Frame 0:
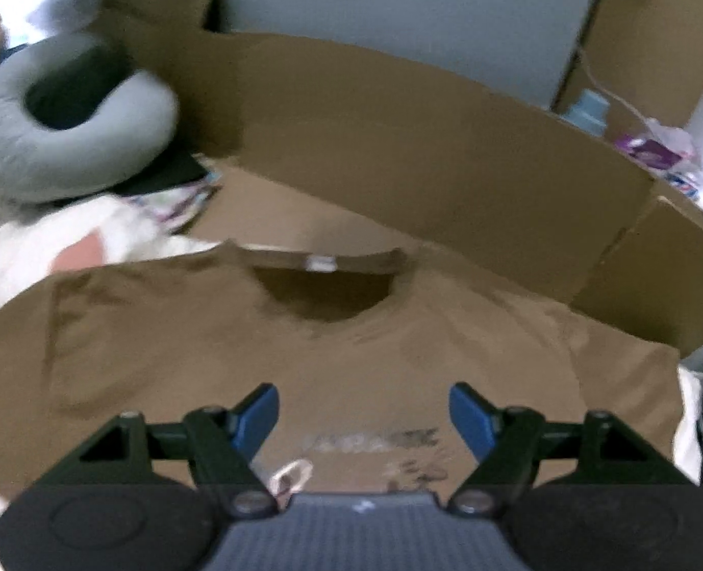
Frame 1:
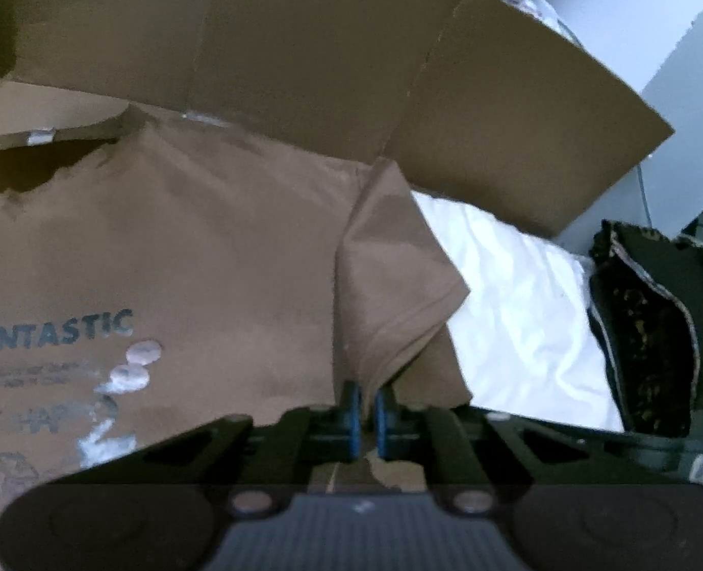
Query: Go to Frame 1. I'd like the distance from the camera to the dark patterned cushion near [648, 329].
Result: It's 27.1 cm away.
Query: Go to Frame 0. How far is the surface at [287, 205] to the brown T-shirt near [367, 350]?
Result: That's roughly 25.6 cm.
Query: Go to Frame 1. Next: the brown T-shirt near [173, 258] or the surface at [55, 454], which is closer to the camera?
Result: The surface at [55, 454] is nearer.
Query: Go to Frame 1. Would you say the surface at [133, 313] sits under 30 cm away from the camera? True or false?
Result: True
